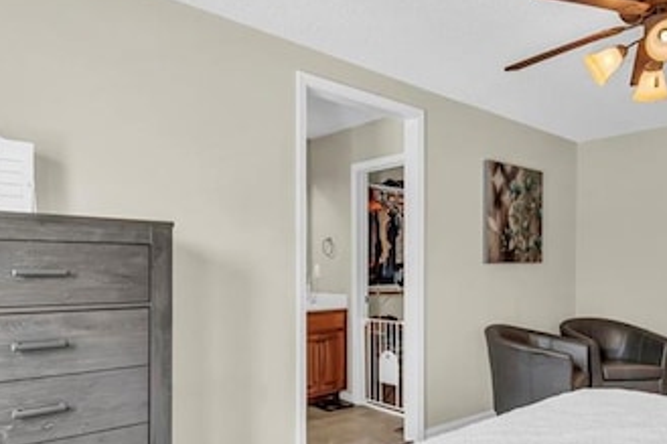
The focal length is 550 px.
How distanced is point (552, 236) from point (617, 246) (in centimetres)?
59

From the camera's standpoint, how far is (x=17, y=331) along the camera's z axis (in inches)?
72.2

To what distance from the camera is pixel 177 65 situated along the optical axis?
108 inches

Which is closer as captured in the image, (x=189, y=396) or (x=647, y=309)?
(x=189, y=396)

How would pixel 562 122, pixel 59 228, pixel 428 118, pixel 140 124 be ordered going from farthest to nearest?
pixel 562 122 > pixel 428 118 > pixel 140 124 > pixel 59 228

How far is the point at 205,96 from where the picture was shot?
2.81 m

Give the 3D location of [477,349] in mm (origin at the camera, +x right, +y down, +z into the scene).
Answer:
(1102, 975, 4010)

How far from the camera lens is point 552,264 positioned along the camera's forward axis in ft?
15.5

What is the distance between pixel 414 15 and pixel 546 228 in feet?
8.65

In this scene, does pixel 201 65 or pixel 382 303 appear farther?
pixel 382 303

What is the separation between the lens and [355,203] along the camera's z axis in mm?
4879

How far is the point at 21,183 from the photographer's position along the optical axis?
81.1 inches

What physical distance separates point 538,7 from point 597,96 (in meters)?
1.55

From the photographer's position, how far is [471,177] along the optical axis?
4096 millimetres

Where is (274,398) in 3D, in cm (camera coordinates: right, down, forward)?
(-30, 95, 290)

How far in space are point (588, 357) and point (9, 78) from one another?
11.2 ft

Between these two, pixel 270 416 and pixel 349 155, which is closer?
pixel 270 416

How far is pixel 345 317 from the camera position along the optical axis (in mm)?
4898

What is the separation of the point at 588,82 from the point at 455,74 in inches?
35.9

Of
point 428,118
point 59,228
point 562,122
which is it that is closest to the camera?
point 59,228

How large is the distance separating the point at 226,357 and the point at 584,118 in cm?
341

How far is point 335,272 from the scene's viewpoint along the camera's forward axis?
16.7ft

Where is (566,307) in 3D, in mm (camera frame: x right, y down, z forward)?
(2153, 790, 4828)
